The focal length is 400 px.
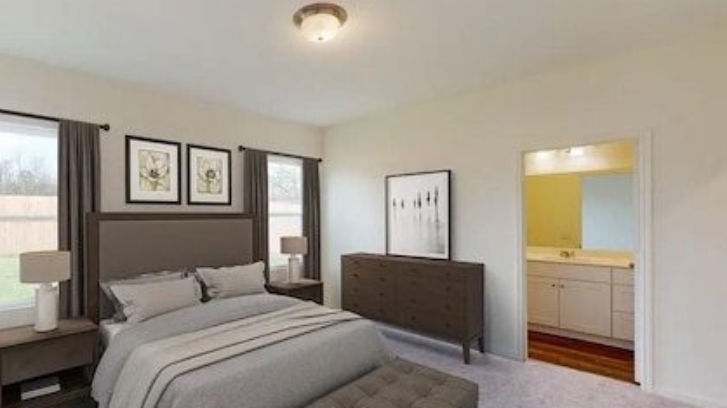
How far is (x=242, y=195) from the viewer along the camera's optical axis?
4.43 metres

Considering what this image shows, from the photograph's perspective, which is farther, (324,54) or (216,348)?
(324,54)

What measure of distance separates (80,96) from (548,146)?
418 centimetres

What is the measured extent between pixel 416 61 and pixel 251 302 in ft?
7.95

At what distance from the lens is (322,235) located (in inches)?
220

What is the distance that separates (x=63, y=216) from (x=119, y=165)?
26.6 inches

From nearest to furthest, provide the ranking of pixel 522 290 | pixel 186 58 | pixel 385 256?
pixel 186 58, pixel 522 290, pixel 385 256

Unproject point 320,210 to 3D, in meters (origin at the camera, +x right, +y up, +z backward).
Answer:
(-0.65, -0.10, -5.51)

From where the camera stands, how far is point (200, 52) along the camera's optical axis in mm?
2913

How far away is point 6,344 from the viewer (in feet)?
7.02

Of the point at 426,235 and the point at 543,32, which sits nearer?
the point at 543,32

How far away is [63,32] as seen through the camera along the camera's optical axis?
2.41m

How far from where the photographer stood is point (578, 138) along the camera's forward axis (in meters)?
3.88

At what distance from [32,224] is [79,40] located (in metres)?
1.52

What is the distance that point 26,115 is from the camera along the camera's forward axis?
2745 mm

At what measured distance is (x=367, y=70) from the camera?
362 centimetres

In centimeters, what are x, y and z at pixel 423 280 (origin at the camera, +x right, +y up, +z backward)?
(56, -80, -431)

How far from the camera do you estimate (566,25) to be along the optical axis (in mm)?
3054

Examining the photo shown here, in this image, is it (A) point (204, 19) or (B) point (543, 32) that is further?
(B) point (543, 32)

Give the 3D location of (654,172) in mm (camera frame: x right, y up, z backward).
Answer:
(2166, 229, -3570)

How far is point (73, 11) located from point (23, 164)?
1.42 metres

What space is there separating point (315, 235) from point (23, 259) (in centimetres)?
341

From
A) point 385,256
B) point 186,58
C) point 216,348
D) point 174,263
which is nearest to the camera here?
point 216,348
